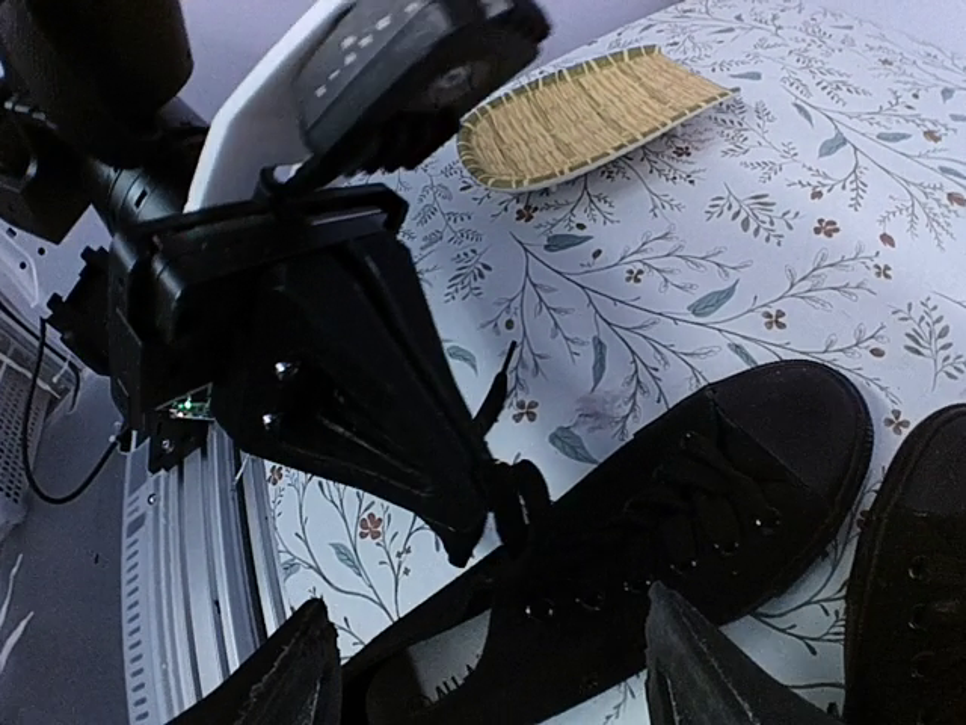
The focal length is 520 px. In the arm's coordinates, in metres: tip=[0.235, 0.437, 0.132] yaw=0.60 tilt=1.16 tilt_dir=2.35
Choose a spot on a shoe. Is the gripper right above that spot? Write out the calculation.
Shoe: at (722, 499)
Where the gripper would land: (577, 653)
Error right in the image ≈ 0.055 m
Error up in the image ≈ 0.043 m
Image right, in the arm's axes = (cos(yaw), sin(yaw)) = (cos(0.60), sin(0.60)) = (0.825, 0.565)
Image up, in the arm's axes = (-sin(yaw), cos(yaw)) = (-0.565, 0.825)
Move = error right × image right + error up × image up = 0.055 × (0.825, 0.565) + 0.043 × (-0.565, 0.825) = (0.021, 0.067) m
Goal = tip + move = (0.235, 0.437) + (0.021, 0.067) = (0.256, 0.504) m
Length of the move = √(0.021² + 0.067²) = 0.070 m
Lined up (within 0.02 m)? 0.070 ≥ 0.02, so no
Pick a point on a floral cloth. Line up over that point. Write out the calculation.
Floral cloth: at (790, 225)
Where the gripper would land: (577, 653)
Error right in the image ≈ 0.151 m
Error up in the image ≈ 0.208 m
Image right, in the arm's axes = (cos(yaw), sin(yaw)) = (cos(0.60), sin(0.60)) = (0.825, 0.565)
Image up, in the arm's axes = (-sin(yaw), cos(yaw)) = (-0.565, 0.825)
Move = error right × image right + error up × image up = 0.151 × (0.825, 0.565) + 0.208 × (-0.565, 0.825) = (0.007, 0.257) m
Goal = tip + move = (0.235, 0.437) + (0.007, 0.257) = (0.242, 0.694) m
Length of the move = √(0.007² + 0.257²) = 0.257 m
Already lined up (within 0.02 m)? 0.257 ≥ 0.02, so no
